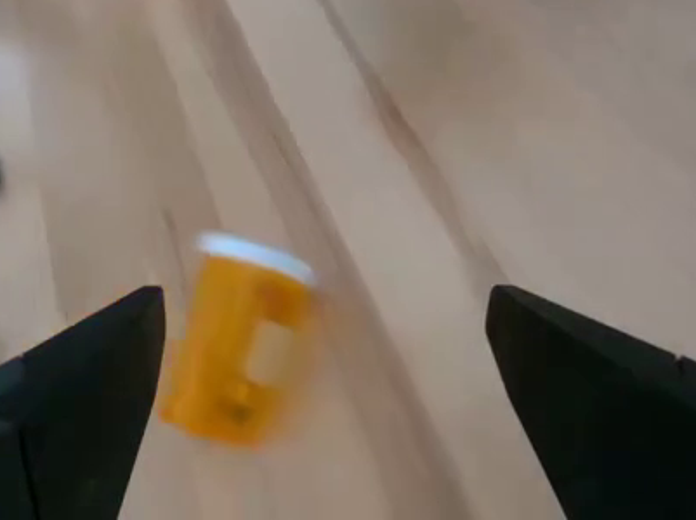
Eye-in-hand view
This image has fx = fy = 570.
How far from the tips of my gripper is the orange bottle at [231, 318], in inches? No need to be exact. 4 inches
